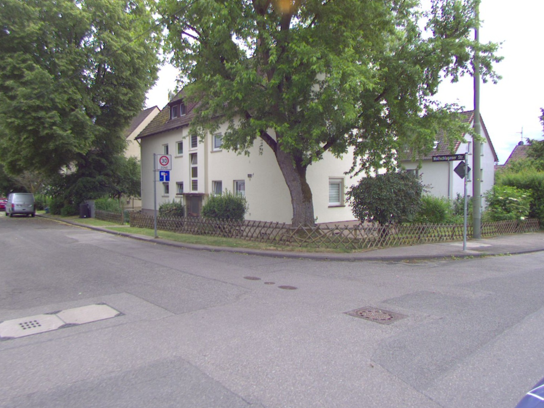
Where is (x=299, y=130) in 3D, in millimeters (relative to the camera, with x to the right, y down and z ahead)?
(910, -2436, 13506)

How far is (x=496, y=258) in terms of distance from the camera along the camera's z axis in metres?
11.5

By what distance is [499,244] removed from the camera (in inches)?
559

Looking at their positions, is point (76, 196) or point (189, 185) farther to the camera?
point (76, 196)

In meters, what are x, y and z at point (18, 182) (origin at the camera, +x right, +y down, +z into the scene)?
(-31.79, -2.64, 45.30)

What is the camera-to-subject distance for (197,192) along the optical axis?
23.6 m

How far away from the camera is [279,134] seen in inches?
552

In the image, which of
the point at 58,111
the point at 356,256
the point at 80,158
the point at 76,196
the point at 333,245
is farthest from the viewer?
the point at 76,196

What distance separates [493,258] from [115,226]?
15855 mm

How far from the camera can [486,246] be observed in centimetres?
1354

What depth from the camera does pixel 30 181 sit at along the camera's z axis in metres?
42.8

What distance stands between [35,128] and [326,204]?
18131 millimetres

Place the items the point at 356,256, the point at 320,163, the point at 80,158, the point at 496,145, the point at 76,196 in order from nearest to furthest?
the point at 356,256
the point at 320,163
the point at 80,158
the point at 76,196
the point at 496,145

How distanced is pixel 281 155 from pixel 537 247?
906 centimetres

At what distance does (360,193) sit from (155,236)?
7.51m

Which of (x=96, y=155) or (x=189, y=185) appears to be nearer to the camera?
(x=189, y=185)

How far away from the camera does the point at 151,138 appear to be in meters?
30.0

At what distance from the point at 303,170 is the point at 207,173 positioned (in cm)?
1038

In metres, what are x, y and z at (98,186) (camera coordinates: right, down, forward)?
(-13.49, -1.31, 28.73)

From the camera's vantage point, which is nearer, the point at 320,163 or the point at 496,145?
the point at 320,163

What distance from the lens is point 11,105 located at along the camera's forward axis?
827 inches

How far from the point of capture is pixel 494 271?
29.9ft

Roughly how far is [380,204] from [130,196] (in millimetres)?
31799
